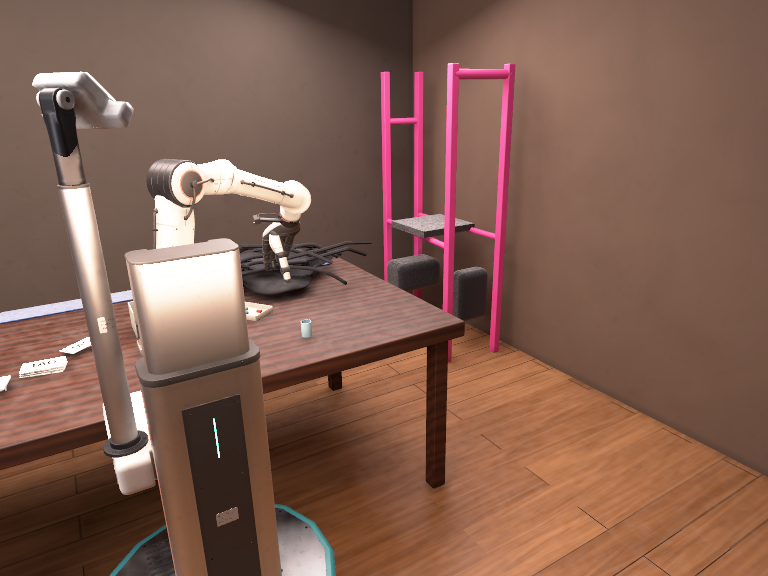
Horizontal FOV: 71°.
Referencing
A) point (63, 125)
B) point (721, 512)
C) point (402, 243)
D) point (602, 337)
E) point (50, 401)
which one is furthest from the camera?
point (402, 243)

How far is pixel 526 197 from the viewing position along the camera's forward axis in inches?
120.77

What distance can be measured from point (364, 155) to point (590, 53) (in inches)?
64.91

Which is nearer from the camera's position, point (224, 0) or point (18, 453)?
point (18, 453)

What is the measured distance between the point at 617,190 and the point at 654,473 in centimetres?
127.4

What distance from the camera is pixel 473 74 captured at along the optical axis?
2719 millimetres

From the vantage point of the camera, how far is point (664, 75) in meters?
2.27

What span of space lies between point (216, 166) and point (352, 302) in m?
0.99

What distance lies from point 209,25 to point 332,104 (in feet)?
2.82

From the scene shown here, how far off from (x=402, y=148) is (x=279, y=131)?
3.067ft

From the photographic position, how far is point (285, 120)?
3.40 metres

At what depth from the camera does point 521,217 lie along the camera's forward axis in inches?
123.23

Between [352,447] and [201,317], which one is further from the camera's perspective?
[352,447]

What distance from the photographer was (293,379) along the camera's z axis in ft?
5.42

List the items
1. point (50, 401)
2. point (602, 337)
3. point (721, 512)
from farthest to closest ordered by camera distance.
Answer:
1. point (602, 337)
2. point (721, 512)
3. point (50, 401)

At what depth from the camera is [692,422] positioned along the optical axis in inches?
96.47

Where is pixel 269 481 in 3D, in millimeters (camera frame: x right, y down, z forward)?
(-254, 429, 1198)

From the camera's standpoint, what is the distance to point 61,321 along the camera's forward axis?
2.03m

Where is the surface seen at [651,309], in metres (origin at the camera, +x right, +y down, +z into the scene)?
(1.250, 0.100, 2.522)

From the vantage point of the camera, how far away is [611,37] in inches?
96.16

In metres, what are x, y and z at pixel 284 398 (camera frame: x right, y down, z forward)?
(-0.527, 0.585, 2.859)

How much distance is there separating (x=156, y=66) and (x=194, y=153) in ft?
1.62
